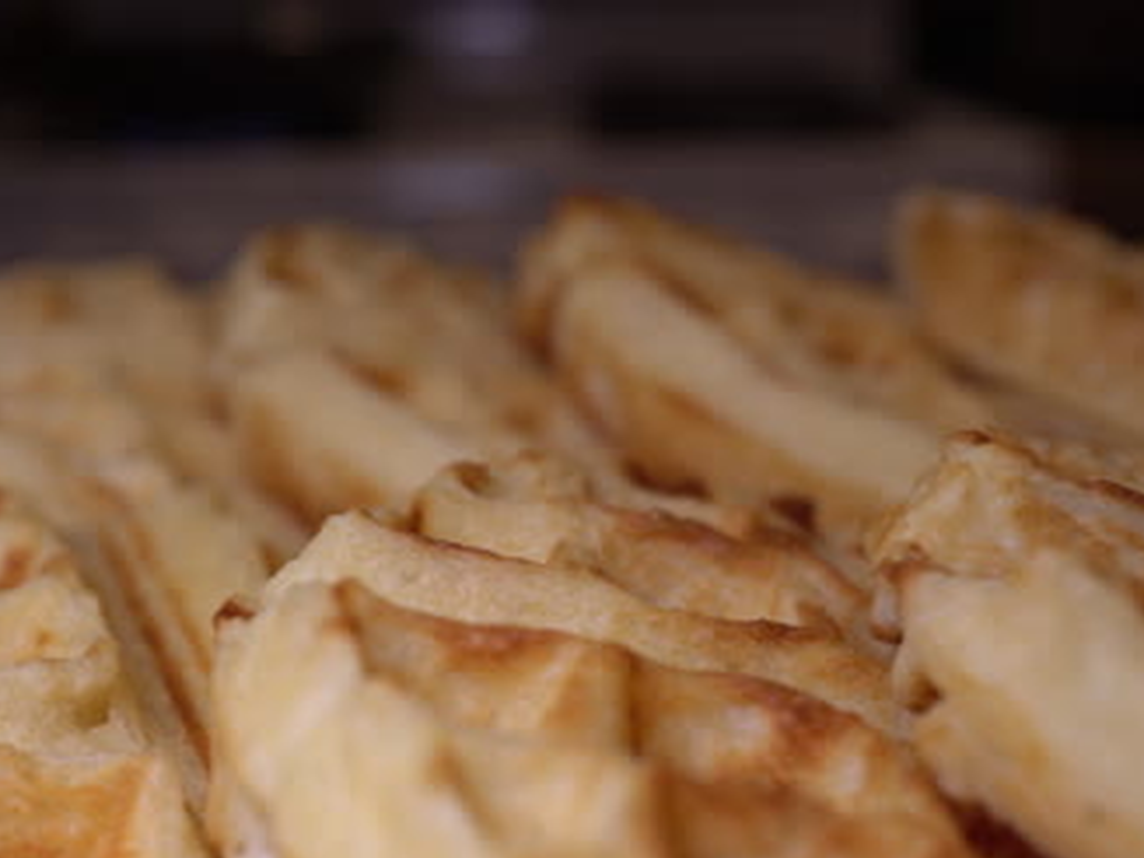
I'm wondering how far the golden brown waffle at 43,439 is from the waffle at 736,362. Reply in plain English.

roughly 0.125 m

